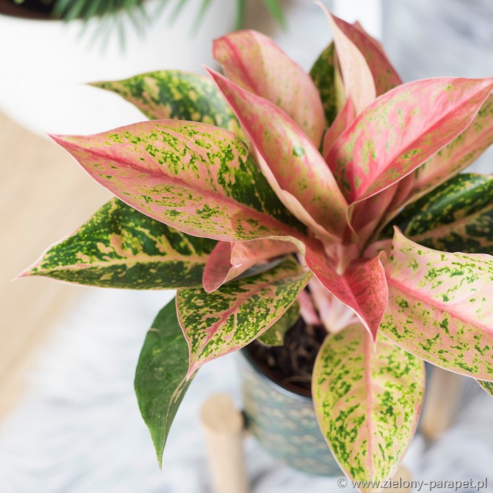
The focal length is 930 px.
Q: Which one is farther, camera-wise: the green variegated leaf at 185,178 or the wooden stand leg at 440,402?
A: The wooden stand leg is the more distant one.
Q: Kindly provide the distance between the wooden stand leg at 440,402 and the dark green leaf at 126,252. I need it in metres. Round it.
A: Close to 0.39 metres.
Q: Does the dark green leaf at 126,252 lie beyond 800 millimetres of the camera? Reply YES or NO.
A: NO.
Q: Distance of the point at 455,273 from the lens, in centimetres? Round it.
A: The depth is 50 centimetres.
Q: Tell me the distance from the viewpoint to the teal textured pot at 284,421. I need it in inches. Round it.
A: Its depth is about 26 inches.
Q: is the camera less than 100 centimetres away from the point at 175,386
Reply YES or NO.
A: YES.
